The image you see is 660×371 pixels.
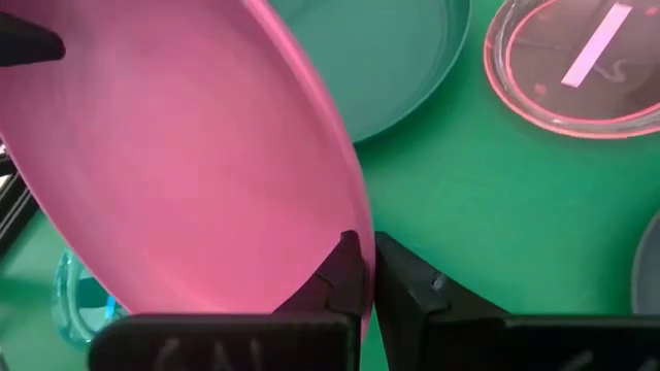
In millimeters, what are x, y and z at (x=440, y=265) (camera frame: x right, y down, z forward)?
(85, 60, 258)

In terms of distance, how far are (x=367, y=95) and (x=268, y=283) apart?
0.224m

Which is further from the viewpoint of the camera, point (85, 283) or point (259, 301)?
point (85, 283)

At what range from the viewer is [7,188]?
0.470 m

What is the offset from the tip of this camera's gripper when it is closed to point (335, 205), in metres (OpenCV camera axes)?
(-0.009, -0.013, 0.002)

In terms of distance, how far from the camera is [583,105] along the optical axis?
0.249 meters

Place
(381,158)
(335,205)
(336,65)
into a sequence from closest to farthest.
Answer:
(335,205), (381,158), (336,65)

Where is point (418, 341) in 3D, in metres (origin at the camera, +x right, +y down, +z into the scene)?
(0.016, 0.029, 0.062)

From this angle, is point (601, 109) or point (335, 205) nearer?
point (335, 205)

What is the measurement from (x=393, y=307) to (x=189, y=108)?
0.359 feet

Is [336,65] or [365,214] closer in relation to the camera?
[365,214]

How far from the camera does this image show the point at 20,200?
1.491ft

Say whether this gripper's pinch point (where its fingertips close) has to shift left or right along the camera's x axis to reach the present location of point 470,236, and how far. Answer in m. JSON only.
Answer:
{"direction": "right", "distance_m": 0.097}

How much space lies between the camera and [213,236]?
15.4 cm

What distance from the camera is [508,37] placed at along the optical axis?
27.7 centimetres

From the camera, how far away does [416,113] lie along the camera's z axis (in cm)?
30.0

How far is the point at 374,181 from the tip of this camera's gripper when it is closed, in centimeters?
19.1

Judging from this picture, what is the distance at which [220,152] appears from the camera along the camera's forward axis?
0.137m

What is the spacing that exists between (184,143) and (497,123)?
24.0 cm

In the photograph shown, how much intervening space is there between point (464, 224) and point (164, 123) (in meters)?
0.219

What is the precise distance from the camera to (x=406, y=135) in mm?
298

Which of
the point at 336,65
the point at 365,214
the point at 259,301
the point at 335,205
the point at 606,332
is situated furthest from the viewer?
the point at 336,65

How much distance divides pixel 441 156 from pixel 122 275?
24.1cm

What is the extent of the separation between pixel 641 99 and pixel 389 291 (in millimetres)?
275

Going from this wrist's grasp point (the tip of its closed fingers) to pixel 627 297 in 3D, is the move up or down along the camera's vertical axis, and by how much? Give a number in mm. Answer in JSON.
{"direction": "down", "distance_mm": 52}

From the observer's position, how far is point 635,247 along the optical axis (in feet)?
0.711

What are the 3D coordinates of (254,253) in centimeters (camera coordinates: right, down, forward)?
(-3.4, 2.9, 14.5)
